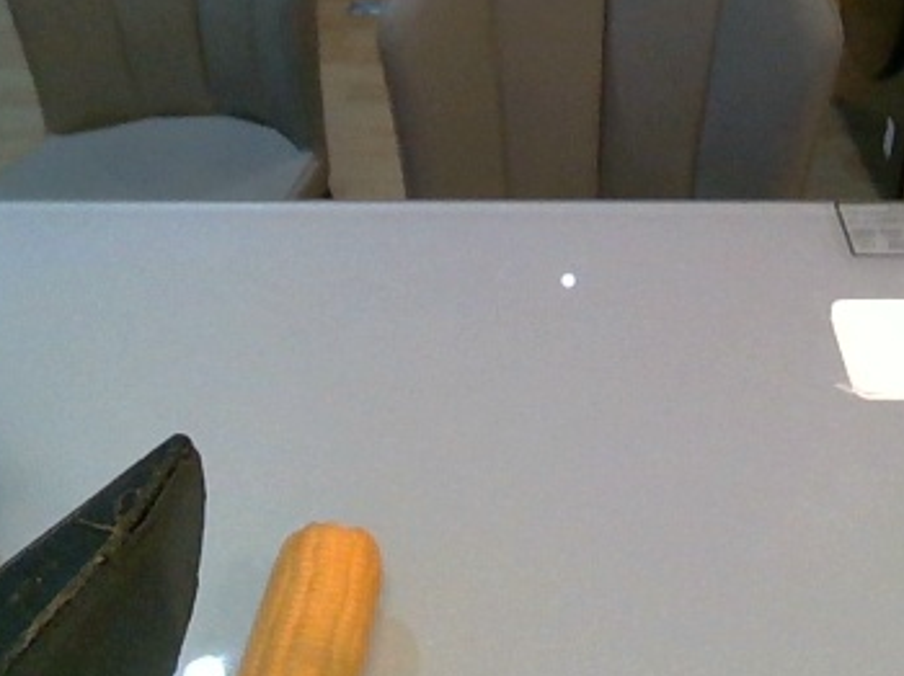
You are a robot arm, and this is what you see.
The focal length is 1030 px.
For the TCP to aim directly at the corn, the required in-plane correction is 10.4 centimetres to the left and 28.0 centimetres down.
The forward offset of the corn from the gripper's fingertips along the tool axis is 20.6 centimetres.
